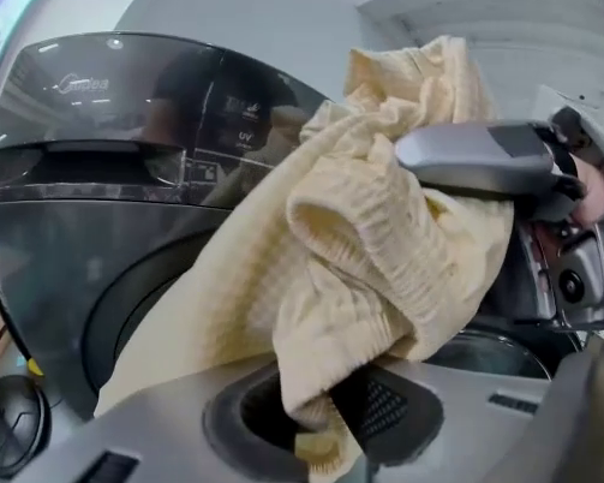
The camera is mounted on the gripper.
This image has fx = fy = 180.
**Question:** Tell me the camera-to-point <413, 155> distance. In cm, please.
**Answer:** 6.3 centimetres

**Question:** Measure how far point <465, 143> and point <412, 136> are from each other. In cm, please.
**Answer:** 2.2 centimetres

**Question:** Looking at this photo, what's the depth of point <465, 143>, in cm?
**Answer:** 4.9 centimetres

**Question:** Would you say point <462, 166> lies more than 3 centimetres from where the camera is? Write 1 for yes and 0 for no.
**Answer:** 1

